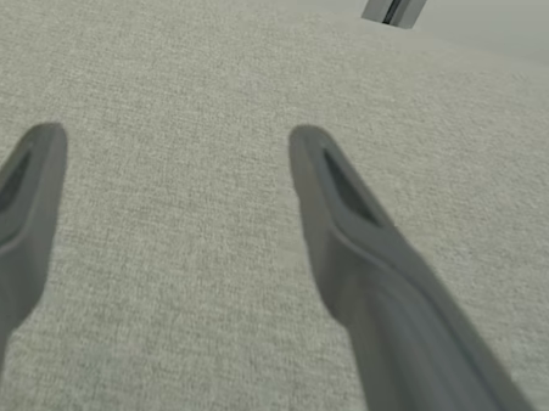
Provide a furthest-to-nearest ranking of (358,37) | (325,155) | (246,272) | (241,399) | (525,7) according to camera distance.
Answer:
(525,7)
(358,37)
(246,272)
(241,399)
(325,155)

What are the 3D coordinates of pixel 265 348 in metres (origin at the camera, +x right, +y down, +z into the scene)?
(-0.003, 0.044, 0.201)

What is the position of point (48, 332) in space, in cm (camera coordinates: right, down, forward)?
(-6.8, 3.8, 18.1)

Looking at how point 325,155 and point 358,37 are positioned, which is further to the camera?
point 358,37

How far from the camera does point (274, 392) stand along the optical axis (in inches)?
7.58

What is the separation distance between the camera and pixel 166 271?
209 mm

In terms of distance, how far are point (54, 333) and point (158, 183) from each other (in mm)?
76

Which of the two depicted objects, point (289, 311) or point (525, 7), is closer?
point (289, 311)

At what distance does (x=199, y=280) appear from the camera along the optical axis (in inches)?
8.29

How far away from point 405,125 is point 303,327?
0.152 metres

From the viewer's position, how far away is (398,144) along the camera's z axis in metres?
0.307

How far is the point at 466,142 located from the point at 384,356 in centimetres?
27.5

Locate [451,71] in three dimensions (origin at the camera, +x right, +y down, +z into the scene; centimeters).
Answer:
(11.5, -8.9, 39.5)

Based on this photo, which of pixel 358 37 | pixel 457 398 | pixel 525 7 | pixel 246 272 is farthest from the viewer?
pixel 525 7

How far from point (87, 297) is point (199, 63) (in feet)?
0.530

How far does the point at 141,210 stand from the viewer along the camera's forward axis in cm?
22.4

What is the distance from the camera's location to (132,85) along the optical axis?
28.0 centimetres

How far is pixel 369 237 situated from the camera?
8.2 centimetres

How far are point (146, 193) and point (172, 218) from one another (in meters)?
0.015

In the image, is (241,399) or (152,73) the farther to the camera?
(152,73)

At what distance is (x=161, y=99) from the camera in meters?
0.278

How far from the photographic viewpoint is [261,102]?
30.0cm

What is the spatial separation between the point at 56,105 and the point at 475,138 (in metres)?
0.220
